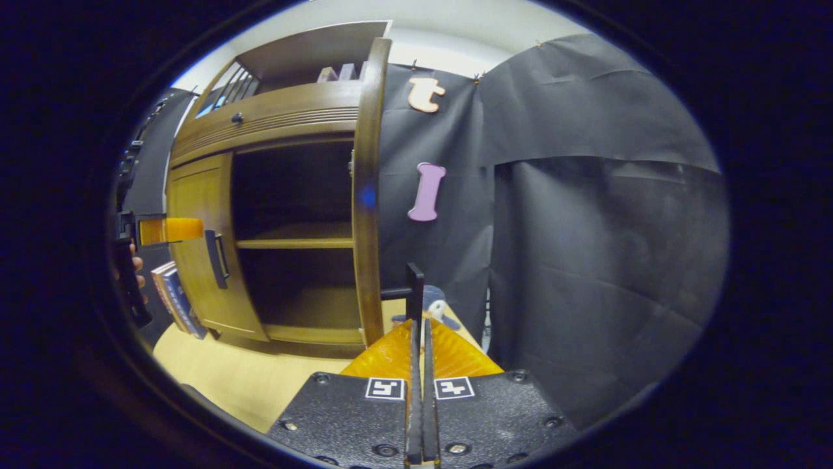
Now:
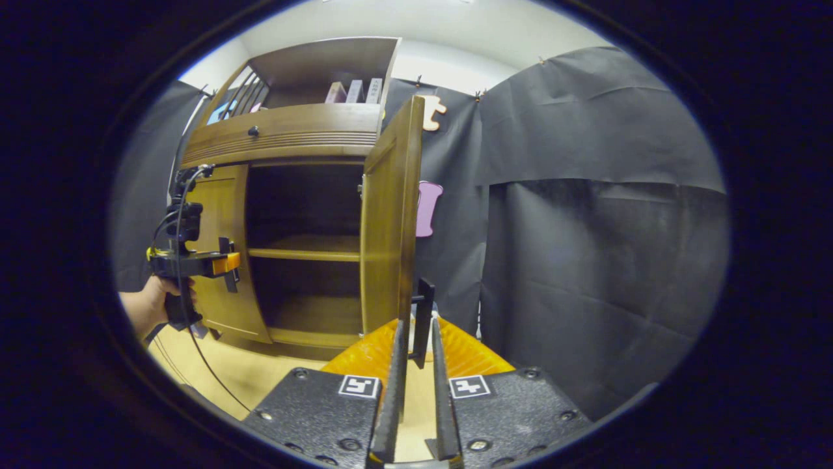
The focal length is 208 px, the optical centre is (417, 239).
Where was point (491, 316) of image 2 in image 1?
[501, 303]
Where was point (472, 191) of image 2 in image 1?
[476, 172]
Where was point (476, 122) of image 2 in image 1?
[477, 103]
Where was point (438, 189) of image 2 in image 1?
[441, 170]
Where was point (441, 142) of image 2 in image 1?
[441, 123]
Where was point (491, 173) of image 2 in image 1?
[496, 153]
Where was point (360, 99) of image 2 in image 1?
[351, 80]
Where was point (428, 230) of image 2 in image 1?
[432, 214]
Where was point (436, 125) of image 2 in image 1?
[435, 107]
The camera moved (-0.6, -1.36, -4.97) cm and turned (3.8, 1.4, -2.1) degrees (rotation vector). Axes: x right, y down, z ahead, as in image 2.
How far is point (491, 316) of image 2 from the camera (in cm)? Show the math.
In image 1: (501, 303)
Lens distortion: too large to triangulate
Depth by eye ≈ 101.9 cm
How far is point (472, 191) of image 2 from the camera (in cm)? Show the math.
In image 1: (476, 172)
Lens distortion: too large to triangulate
Depth by eye ≈ 113.4 cm
